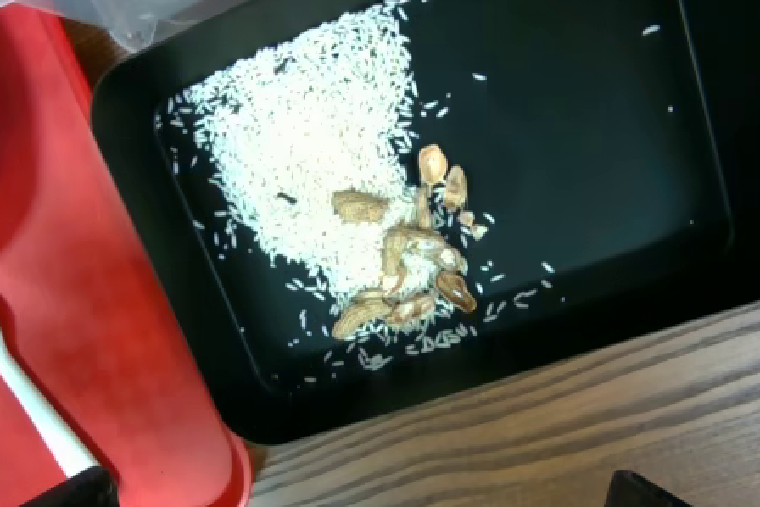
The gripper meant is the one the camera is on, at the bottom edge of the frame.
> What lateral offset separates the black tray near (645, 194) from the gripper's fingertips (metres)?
0.132 metres right
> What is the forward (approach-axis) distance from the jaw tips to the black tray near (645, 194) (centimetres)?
~18.1 centimetres
